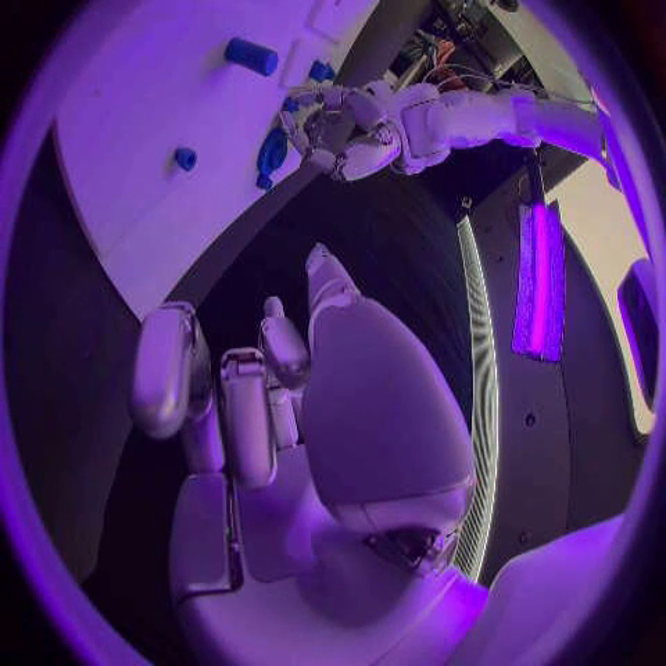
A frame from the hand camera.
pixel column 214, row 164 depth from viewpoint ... 142 mm
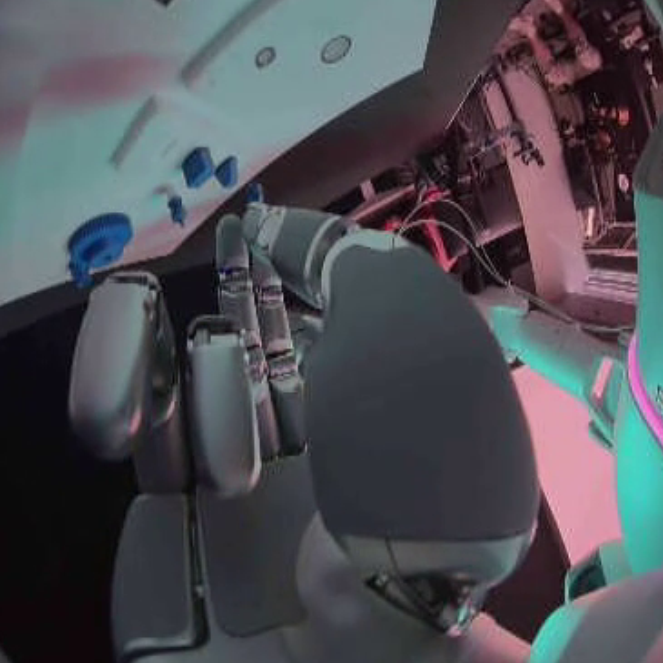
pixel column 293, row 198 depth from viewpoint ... 448 mm
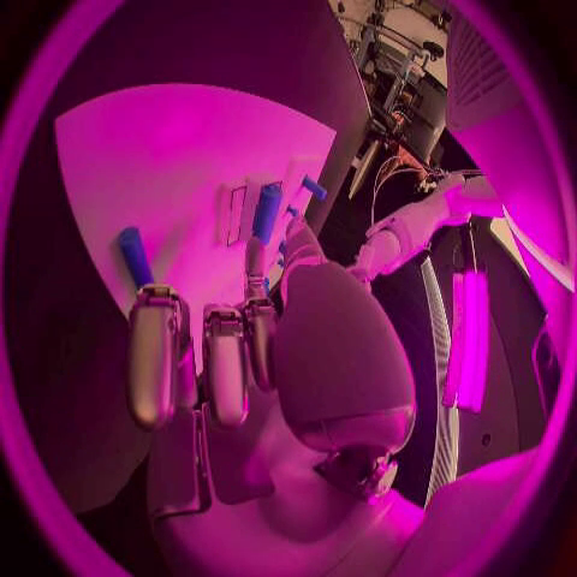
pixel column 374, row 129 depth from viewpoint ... 470 mm
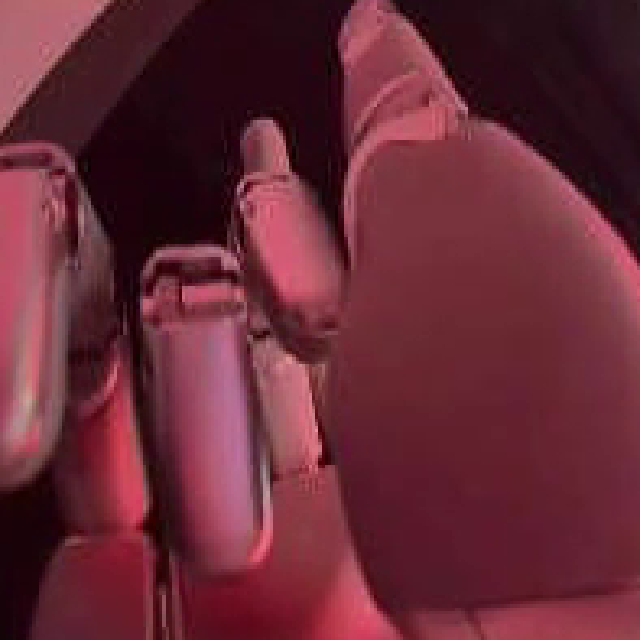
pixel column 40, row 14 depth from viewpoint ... 171 mm
